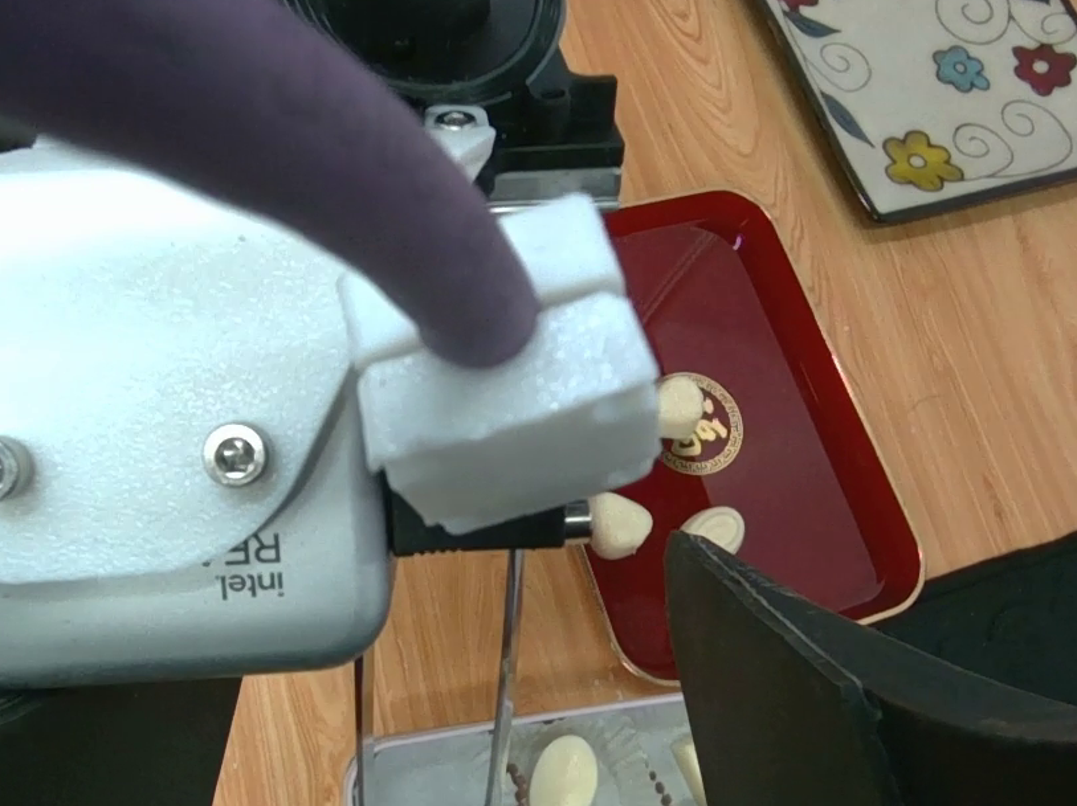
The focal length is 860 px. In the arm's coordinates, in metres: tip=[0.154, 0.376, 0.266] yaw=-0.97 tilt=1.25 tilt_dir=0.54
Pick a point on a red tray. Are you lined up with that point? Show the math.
Red tray: pixel (775, 461)
Spot straight below the gripper: (458, 551)
Offset right in the image ≈ 0.202 m
Offset up in the image ≈ 0.114 m
Image right, in the arm's axes = (cos(yaw), sin(yaw)) = (cos(-0.97), sin(-0.97)) = (0.565, -0.825)
Image up, in the arm's axes = (-sin(yaw), cos(yaw)) = (0.825, 0.565)
Move = offset right × image right + offset up × image up = 0.202 × (0.565, -0.825) + 0.114 × (0.825, 0.565) = (0.208, -0.102) m
Goal = tip + move = (0.154, 0.376) + (0.208, -0.102) = (0.362, 0.274) m
Distance to move = √(0.208² + (-0.102)²) = 0.232 m
Lined up (within 0.02 m)? 0.232 ≥ 0.02, so no
